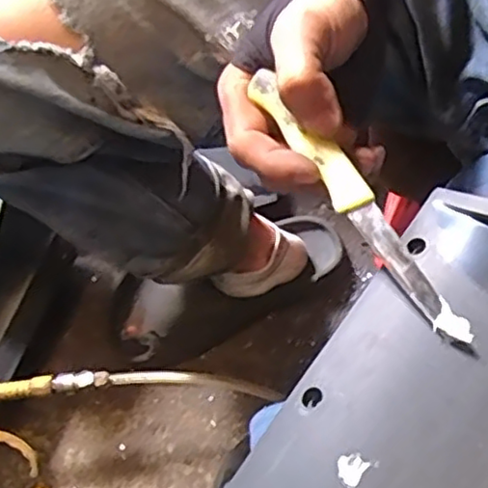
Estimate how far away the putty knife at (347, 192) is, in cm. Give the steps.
Opposite edges: (257, 71), (468, 350)
Real size across the line of sight ≈ 15.7 cm
Apparent size = √((468 - 257)² + (350 - 71)²) = 350 px
Focal length ≈ 660 px
Depth = focal length × real size / apparent size = 660 × 15.7 / 350 = 29.6 cm
